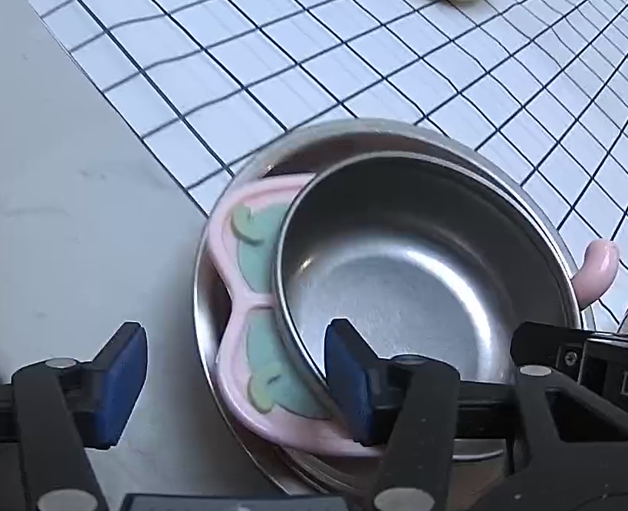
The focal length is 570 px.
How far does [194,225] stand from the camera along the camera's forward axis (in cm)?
27.2

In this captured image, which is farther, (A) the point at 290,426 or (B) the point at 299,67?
(B) the point at 299,67

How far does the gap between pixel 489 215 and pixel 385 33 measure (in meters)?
0.23

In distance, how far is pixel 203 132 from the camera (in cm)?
29.9

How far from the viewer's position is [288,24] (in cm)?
36.5

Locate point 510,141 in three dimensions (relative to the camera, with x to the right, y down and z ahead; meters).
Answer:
(0.140, -0.077, 0.383)

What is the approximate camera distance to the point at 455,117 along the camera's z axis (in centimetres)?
37.4

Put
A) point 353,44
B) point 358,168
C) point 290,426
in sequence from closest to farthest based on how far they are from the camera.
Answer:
point 290,426 < point 358,168 < point 353,44

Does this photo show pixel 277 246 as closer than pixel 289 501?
No

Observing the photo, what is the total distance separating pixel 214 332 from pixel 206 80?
19.2 centimetres

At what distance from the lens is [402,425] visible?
8.4cm

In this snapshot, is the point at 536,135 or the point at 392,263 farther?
the point at 536,135

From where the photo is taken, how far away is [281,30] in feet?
1.18

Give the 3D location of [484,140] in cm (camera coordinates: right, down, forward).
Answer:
(11.8, -7.5, 37.3)

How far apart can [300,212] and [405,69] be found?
0.754 ft

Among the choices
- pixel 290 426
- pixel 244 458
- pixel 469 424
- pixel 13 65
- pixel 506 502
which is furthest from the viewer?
pixel 13 65

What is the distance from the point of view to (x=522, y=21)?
1.563 ft

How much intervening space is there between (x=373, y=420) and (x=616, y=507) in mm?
52

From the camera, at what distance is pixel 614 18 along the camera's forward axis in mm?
569

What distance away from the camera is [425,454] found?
2.98 inches

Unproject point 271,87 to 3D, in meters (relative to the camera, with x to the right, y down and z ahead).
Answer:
(-0.024, -0.100, 0.332)

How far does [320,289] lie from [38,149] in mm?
165
